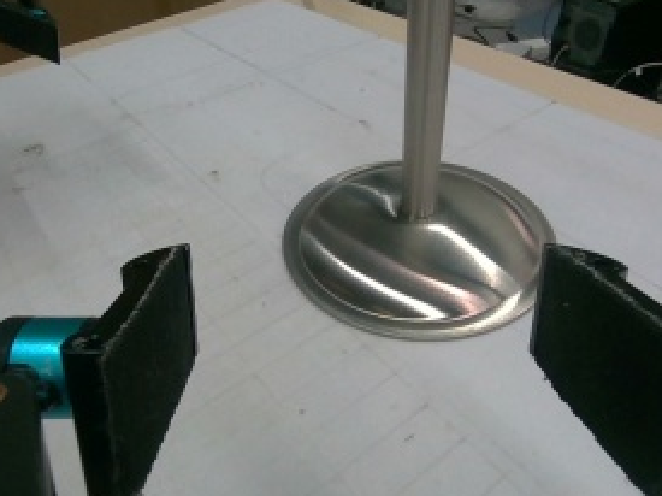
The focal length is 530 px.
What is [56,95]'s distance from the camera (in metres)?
0.472

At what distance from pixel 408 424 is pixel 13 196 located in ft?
1.001

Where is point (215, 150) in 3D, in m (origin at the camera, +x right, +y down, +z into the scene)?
(-0.084, -0.071, 0.379)

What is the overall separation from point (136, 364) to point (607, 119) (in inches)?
15.42

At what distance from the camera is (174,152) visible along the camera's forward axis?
0.381 meters

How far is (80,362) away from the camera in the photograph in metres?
0.067

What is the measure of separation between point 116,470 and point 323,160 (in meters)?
0.306

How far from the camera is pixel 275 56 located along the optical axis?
1.655 ft

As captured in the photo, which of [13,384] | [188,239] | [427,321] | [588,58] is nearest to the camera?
[13,384]

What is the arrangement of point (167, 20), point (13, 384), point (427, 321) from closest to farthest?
1. point (13, 384)
2. point (427, 321)
3. point (167, 20)

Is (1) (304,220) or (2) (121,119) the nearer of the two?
(1) (304,220)

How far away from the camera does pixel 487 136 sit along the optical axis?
0.370 meters

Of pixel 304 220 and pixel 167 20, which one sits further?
pixel 167 20

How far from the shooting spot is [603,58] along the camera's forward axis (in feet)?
4.740

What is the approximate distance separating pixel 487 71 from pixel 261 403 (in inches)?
14.04

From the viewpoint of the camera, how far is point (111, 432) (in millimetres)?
67

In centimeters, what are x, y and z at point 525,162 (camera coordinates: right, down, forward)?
(12.5, -5.5, 34.3)

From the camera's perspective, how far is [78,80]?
0.495 metres

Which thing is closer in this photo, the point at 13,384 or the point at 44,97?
the point at 13,384

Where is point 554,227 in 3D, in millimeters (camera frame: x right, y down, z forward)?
(123, -11, 294)

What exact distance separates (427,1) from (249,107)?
0.798 feet

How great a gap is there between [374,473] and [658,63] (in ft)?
5.191

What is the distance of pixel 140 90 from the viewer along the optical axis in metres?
0.467
